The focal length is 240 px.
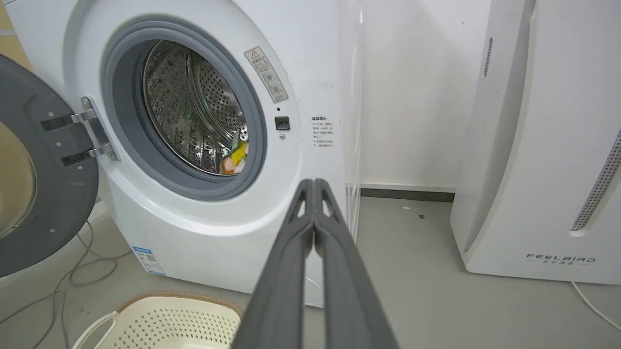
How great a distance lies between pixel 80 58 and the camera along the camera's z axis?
42.3cm

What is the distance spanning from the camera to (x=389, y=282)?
64.8cm

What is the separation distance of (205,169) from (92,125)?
242 millimetres

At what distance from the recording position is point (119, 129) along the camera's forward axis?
1.571ft

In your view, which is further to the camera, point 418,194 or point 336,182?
point 418,194

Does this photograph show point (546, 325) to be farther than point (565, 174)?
Yes

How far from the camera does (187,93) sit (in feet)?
2.09

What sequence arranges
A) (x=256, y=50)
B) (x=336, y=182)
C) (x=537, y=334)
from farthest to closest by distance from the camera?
1. (x=537, y=334)
2. (x=336, y=182)
3. (x=256, y=50)

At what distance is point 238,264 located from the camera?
565 millimetres

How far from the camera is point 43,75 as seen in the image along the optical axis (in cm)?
43.7

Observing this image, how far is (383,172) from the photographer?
92.3cm

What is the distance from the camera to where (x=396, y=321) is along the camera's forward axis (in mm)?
549

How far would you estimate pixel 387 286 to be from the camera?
2.093 ft

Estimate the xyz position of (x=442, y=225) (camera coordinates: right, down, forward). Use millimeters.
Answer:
(459, 185, 816)

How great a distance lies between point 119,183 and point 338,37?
1.871ft

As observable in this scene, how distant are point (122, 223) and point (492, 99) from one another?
926 millimetres

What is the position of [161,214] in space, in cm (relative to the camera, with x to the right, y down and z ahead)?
(-34.8, 10.3, 55.8)

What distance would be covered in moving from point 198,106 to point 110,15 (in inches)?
12.49

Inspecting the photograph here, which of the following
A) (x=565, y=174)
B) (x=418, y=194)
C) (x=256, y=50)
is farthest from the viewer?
(x=418, y=194)

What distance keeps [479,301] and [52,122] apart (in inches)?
39.58

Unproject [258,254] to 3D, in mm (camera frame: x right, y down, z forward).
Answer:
(-113, 185, 528)

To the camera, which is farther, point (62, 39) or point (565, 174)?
point (565, 174)

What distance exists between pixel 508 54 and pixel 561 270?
54.0 cm
